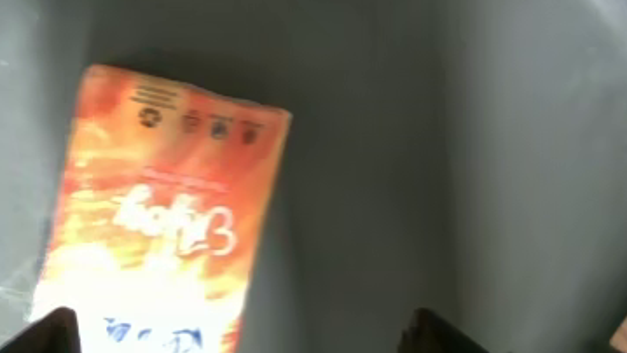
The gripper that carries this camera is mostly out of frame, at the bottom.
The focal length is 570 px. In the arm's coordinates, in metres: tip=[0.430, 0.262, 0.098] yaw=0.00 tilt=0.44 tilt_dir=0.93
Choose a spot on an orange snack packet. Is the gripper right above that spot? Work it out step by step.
Orange snack packet: at (175, 147)
Where the gripper would land: (179, 252)
Error right in the image ≈ -0.001 m
Error up in the image ≈ 0.026 m
Image right, in the arm's axes = (cos(yaw), sin(yaw)) = (cos(0.00), sin(0.00)) = (1.000, 0.000)
Image up, in the arm's axes = (-sin(yaw), cos(yaw)) = (0.000, 1.000)
Move = error right × image right + error up × image up = -0.001 × (1.000, 0.000) + 0.026 × (0.000, 1.000) = (-0.001, 0.026) m
New position = tip + move = (0.430, 0.262) + (-0.001, 0.026) = (0.429, 0.288) m
Length of the move = √((-0.001)² + 0.026²) = 0.026 m
Lined up (within 0.02 m)? 0.026 ≥ 0.02, so no
